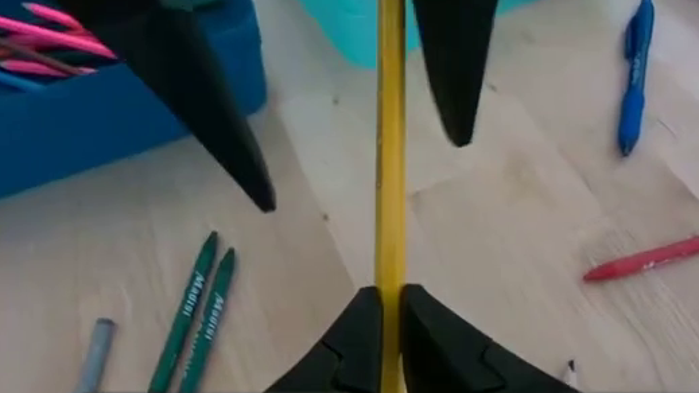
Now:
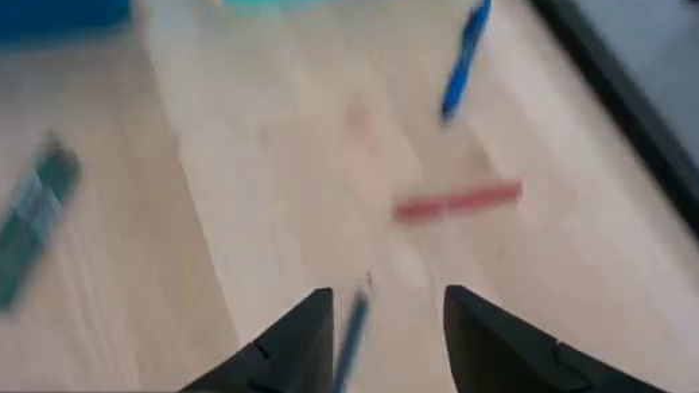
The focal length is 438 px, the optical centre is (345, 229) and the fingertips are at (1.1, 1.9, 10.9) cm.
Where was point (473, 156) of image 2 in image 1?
[676, 198]
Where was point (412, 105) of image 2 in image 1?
[580, 143]
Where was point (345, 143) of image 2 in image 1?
[509, 201]
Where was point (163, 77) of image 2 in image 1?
[304, 152]
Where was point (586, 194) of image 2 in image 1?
out of view
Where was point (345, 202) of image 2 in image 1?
[522, 270]
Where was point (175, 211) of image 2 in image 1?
[335, 297]
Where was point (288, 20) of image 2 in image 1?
[424, 69]
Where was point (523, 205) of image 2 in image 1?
out of view
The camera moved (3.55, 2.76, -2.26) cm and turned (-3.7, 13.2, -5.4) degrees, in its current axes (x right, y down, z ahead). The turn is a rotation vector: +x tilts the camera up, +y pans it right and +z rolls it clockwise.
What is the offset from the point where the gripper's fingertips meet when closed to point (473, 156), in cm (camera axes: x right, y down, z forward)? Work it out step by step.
Match in image 1: (676, 198)
Lens distortion: small
Corrected for the turn = (676, 198) rotated by (3.7, -13.2, 5.4) degrees = (542, 198)
Parallax in x = 542 - 473 = 69 px
Pixels from centre = 542 - 345 = 197 px
Depth = (focal length · move right - pixels from centre · move ahead) / parallax = (438 · 3.55 - 197 · (-2.26)) / 69 = (1554.9 - (-445.22)) / 69 = 2000.12 / 69 = 29.0 cm
Right of the camera = (x - centre x) · depth / focal length = (473 - 345) · 29.0 / 438 = 8.5 cm
Down from the camera = (y - centre y) · depth / focal length = (156 - 229) · 29.0 / 438 = -4.8 cm
Offset = (right, down, depth) - fingertips = (8.5, -4.8, 29.0) - (1.1, 1.9, 10.9) = (7.4, -6.7, 18.1) cm
Between the fingers? no
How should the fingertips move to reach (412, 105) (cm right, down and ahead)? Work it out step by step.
Match in image 1: (580, 143)
Lens distortion: small
Corrected for the turn = (580, 143) rotated by (3.7, -13.2, 5.4) degrees = (472, 139)
Parallax in x = 472 - 412 = 60 px
Pixels from centre = 472 - 345 = 127 px
Depth = (focal length · move right - pixels from centre · move ahead) / parallax = (438 · 3.55 - 127 · (-2.26)) / 60 = (1554.9 - (-287.02)) / 60 = 1841.92 / 60 = 30.7 cm
Right of the camera = (x - centre x) · depth / focal length = (412 - 345) · 30.7 / 438 = 4.7 cm
Down from the camera = (y - centre y) · depth / focal length = (105 - 229) · 30.7 / 438 = -8.7 cm
Offset = (right, down, depth) - fingertips = (4.7, -8.7, 30.7) - (1.1, 1.9, 10.9) = (3.6, -10.6, 19.8) cm
Between the fingers? no
